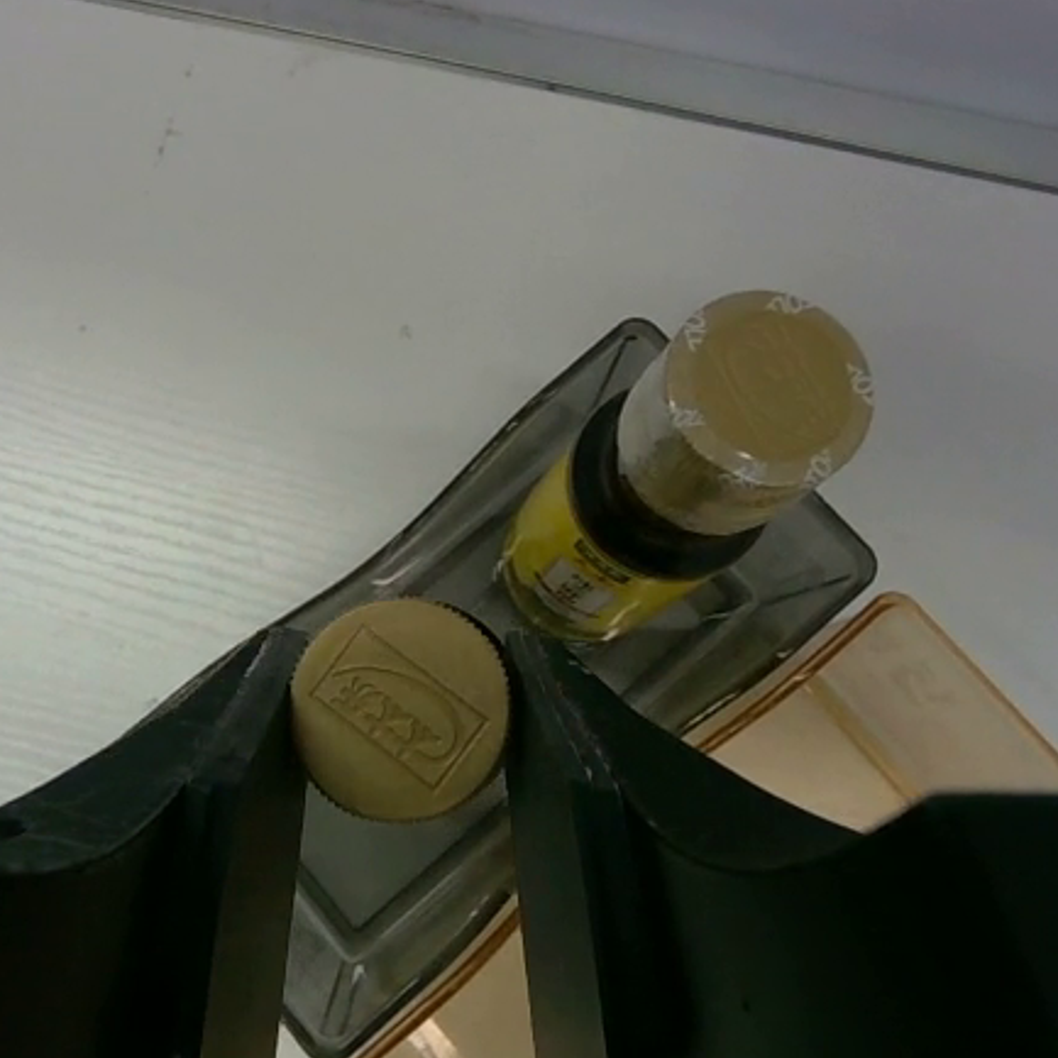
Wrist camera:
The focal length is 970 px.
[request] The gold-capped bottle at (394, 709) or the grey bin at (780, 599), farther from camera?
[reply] The grey bin.
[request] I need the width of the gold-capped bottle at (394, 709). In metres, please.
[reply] It measures about 0.026 metres.
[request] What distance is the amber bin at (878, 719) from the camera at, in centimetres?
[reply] It's about 25.1 centimetres away.
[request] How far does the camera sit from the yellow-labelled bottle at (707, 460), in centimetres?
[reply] Looks like 12.3 centimetres.
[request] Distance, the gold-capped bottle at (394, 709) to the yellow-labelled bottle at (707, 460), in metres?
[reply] I'd say 0.051 metres.
